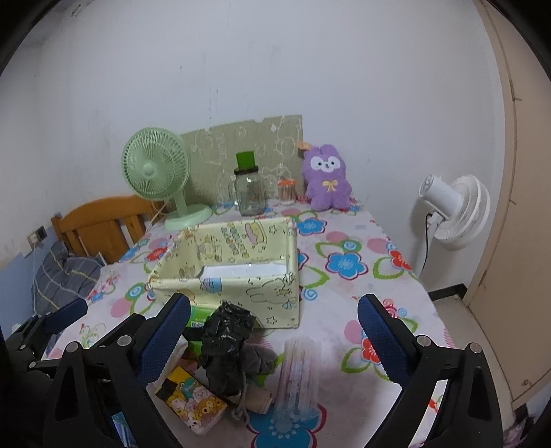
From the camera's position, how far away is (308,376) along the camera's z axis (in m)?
0.19

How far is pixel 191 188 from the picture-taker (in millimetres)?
730

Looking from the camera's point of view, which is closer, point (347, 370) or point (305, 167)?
point (347, 370)

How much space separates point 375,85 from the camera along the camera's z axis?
20.35 inches

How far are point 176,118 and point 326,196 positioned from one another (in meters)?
0.57

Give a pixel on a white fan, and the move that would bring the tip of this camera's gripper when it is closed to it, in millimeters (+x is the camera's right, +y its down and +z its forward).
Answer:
(455, 210), offset (600, -120, 381)

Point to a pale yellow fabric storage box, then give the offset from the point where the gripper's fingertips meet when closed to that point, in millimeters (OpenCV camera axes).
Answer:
(241,286), offset (-37, 18, 98)

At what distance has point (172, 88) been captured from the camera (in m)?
0.54

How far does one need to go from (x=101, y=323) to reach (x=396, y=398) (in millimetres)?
488

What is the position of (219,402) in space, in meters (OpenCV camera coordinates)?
(-0.056, 0.169, 0.162)

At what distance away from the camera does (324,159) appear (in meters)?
0.59

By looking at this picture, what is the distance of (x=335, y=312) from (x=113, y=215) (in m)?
0.96

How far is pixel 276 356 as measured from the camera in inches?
9.23

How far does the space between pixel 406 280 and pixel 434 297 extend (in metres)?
1.07

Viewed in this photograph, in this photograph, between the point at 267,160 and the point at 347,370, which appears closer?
the point at 347,370

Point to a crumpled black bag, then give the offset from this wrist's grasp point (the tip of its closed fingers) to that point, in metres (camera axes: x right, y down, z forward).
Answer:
(223, 341), offset (-0.051, 0.067, 0.058)

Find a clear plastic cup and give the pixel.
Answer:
[298,379]

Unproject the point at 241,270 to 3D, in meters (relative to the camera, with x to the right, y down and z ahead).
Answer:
(-0.058, 0.062, 0.375)

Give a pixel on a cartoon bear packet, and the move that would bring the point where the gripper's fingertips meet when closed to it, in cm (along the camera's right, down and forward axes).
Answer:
[193, 403], offset (-8.5, 13.7, 2.7)

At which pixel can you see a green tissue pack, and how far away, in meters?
(201, 315), 0.226 meters

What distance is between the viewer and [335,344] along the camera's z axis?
23.7 cm

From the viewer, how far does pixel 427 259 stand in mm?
858

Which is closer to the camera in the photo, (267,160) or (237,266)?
(237,266)
